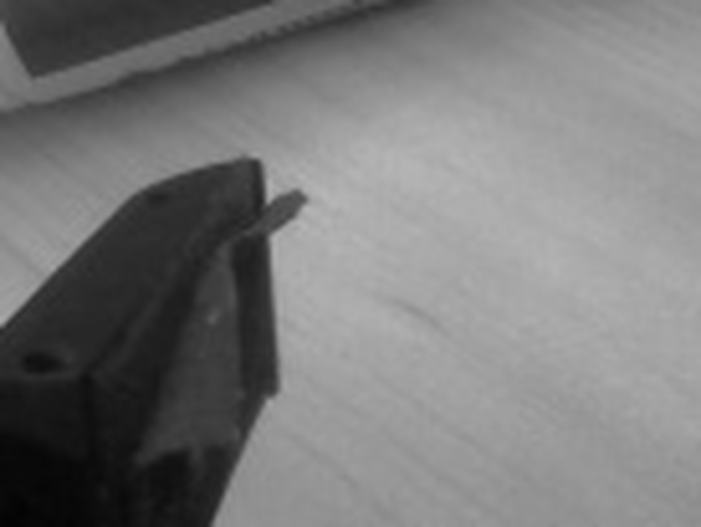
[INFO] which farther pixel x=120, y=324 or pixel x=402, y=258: Pixel x=402, y=258
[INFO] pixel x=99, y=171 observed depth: 0.16 m
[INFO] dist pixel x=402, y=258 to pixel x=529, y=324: 0.02 m
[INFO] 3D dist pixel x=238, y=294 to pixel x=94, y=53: 0.07 m
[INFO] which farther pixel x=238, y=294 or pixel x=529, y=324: Pixel x=529, y=324
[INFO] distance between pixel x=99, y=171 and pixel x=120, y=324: 0.09 m
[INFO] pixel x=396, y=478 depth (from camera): 0.13 m
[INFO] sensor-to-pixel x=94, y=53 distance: 0.15 m
